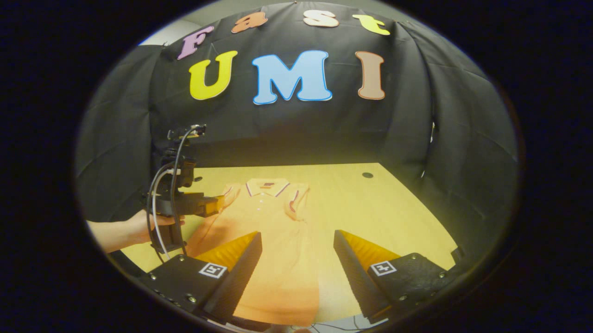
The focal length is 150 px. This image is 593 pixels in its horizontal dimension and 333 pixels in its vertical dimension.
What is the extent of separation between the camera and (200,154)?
70.3cm

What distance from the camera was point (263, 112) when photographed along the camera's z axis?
24.03 inches

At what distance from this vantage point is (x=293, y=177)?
2.123 ft

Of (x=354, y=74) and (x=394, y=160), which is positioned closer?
(x=354, y=74)

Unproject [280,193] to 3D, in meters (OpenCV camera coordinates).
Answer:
(-0.062, 0.093, 0.534)

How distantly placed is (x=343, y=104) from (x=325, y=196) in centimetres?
46.0

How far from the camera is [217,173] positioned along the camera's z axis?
0.685 m

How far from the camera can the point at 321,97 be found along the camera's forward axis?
22.25 inches

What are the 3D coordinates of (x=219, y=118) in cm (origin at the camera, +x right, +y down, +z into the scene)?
(-38.4, -29.5, 61.9)

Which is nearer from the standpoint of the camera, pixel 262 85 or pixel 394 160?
pixel 262 85

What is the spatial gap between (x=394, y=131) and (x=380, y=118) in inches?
4.26

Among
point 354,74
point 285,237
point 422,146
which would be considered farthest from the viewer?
point 422,146

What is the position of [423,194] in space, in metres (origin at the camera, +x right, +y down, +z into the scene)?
(0.724, 0.159, 0.608)

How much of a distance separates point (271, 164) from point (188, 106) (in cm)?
61.1

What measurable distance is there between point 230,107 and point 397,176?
982 mm

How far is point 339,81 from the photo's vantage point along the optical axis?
1.701 feet

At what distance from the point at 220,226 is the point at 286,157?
1.593 ft

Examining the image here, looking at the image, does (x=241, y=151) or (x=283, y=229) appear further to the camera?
(x=241, y=151)

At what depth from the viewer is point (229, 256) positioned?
0.088 metres

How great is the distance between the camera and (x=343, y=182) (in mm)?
592

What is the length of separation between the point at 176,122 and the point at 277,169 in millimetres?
689

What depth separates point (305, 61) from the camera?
1.562ft

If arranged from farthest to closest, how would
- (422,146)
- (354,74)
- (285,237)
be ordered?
(422,146)
(354,74)
(285,237)
